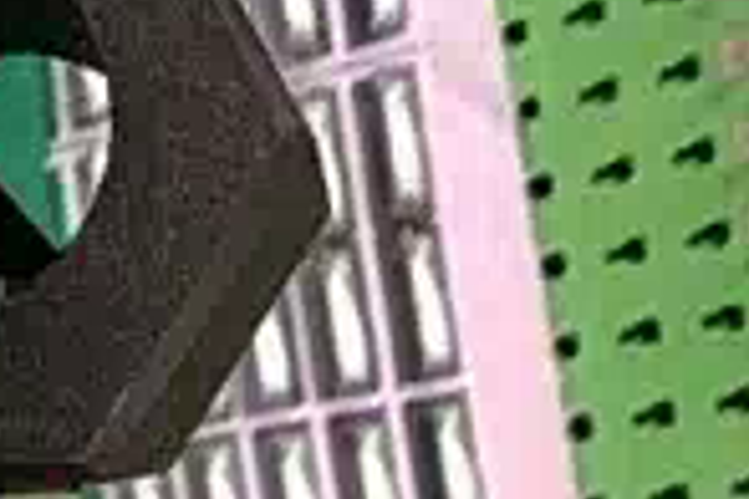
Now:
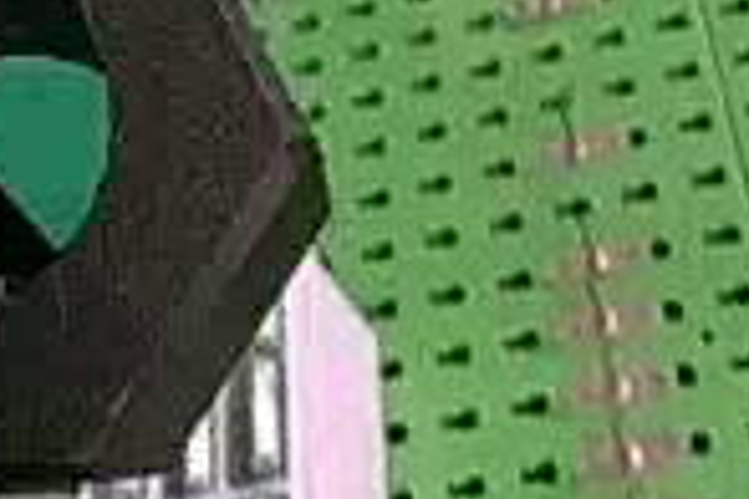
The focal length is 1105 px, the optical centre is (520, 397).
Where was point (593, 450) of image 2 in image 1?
out of view
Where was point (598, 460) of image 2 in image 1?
out of view
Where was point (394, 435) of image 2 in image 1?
out of view
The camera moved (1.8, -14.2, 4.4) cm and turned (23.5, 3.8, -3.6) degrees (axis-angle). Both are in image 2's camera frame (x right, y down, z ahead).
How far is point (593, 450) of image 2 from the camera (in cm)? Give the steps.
Same point in image 1: out of view, so can't triangulate
Depth ≈ 72.0 cm
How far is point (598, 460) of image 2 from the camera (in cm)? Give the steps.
Same point in image 1: out of view, so can't triangulate
Depth ≈ 71.6 cm
